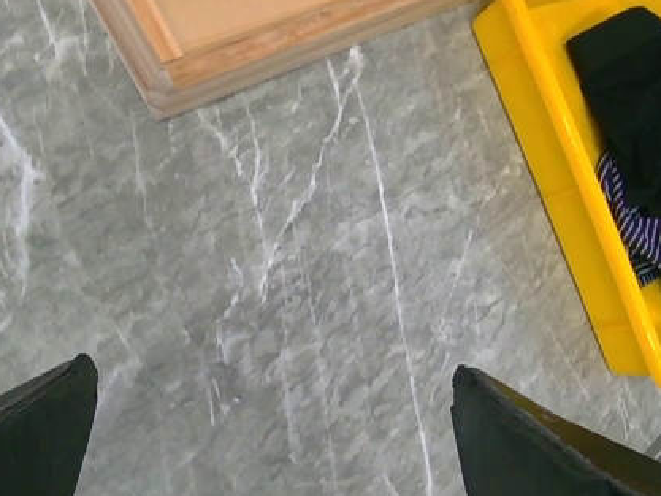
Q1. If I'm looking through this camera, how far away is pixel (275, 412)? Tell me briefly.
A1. Maybe 16.1 in.

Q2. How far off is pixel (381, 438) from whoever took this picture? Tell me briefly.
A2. Around 17.5 in.

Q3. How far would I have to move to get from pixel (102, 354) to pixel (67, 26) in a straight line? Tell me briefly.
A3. About 8.3 in apart.

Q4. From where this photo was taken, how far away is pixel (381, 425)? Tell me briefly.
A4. Its depth is about 17.6 in.

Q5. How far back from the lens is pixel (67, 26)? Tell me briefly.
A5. 15.7 in or so.

